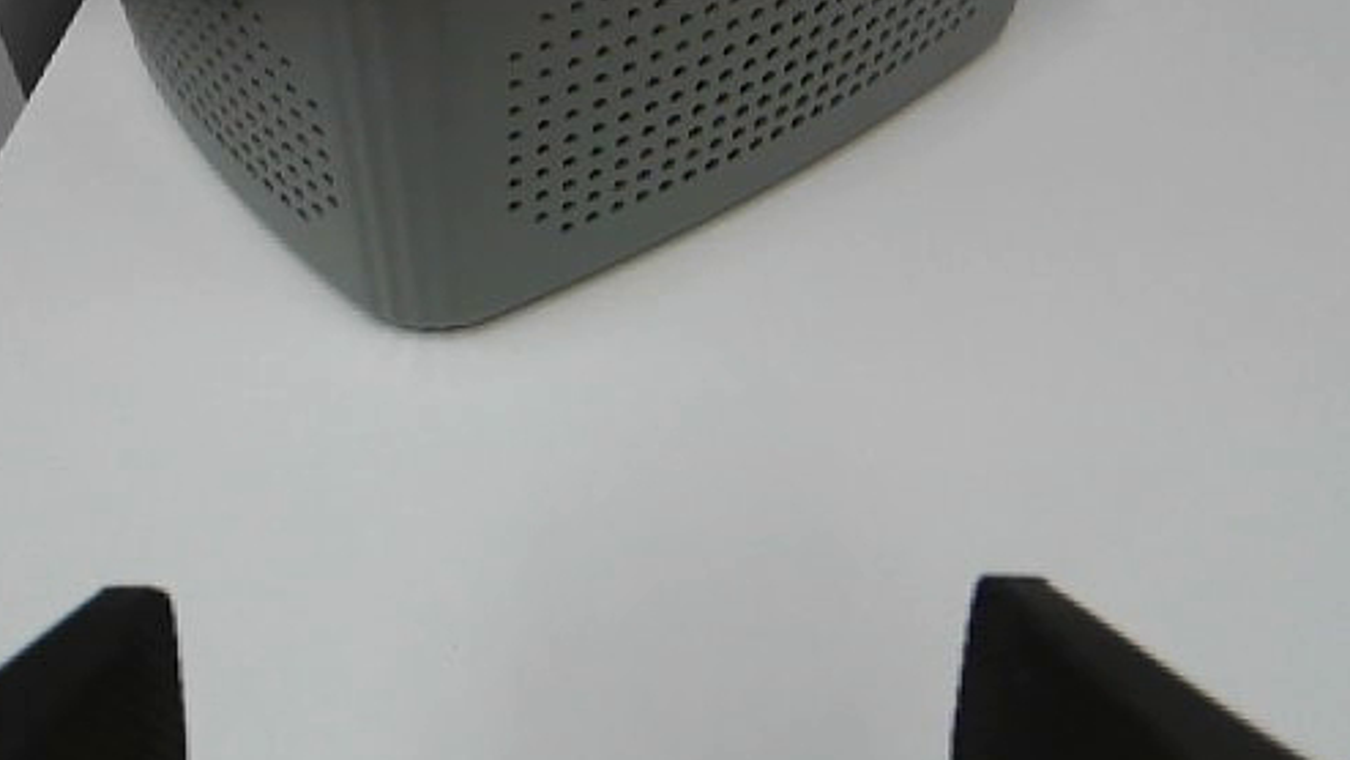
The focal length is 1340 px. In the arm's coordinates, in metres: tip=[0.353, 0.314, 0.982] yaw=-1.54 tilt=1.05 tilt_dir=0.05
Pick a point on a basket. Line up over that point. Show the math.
Basket: pixel (482, 56)
Spot straight below the gripper: below the picture
Gap right in the picture ≈ -0.025 m
Gap up in the picture ≈ 0.246 m
Picture right, in the arm's axes = (cos(yaw), sin(yaw)) = (cos(-1.54), sin(-1.54)) = (0.031, -1.000)
Picture up, in the arm's axes = (-sin(yaw), cos(yaw)) = (1.000, 0.031)
Move = gap right × picture right + gap up × picture up = -0.025 × (0.031, -1.000) + 0.246 × (1.000, 0.031) = (0.245, 0.033) m
Goal = tip + move = (0.353, 0.314) + (0.245, 0.033) = (0.598, 0.347) m
Length of the move = √(0.245² + 0.033²) = 0.247 m
Lined up to begin with (within 0.02 m)? 0.247 ≥ 0.02, so no
